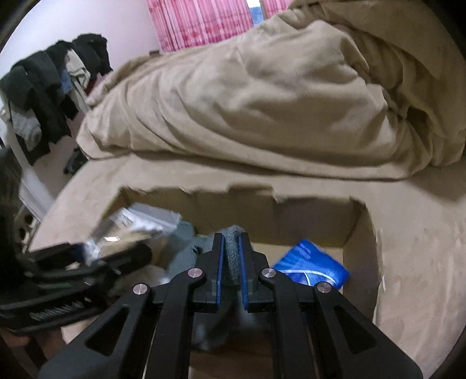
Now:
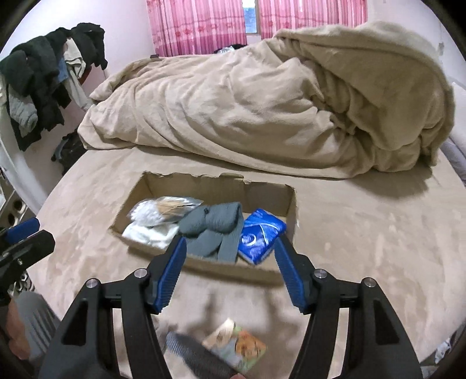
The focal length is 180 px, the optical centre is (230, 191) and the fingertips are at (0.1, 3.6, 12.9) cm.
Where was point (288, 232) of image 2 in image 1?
[354, 287]
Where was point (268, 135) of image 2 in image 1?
[303, 118]
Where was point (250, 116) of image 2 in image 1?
[275, 91]
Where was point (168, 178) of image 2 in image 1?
[152, 196]
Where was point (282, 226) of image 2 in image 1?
[342, 275]
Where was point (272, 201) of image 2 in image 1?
[324, 227]
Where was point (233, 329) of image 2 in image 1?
out of view
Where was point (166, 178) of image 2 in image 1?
[149, 196]
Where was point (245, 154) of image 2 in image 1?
[272, 150]
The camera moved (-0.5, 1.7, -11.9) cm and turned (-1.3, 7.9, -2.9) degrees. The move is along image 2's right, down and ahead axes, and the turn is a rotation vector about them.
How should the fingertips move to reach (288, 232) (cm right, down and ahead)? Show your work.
In image 1: (354, 287)
Lens distortion: too large to triangulate
Estimated depth ≈ 23.2 cm
Right of the camera ≈ 8.0 cm
Down from the camera ≈ 5.6 cm
From the fingertips = (right, down, depth) - fingertips = (8.0, 5.6, 23.2) - (0.1, 3.6, 12.9) = (7.9, 2.0, 10.3) cm
Is that point where the fingertips would close? no
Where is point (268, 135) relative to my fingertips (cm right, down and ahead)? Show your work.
In image 1: (303, 118)
Lens distortion: too large to triangulate
Estimated depth ≈ 31.5 cm
Right of the camera ≈ 7.1 cm
Down from the camera ≈ -10.3 cm
From the fingertips = (right, down, depth) - fingertips = (7.1, -10.3, 31.5) - (0.1, 3.6, 12.9) = (7.0, -13.9, 18.6) cm
Is that point where the fingertips would close? no
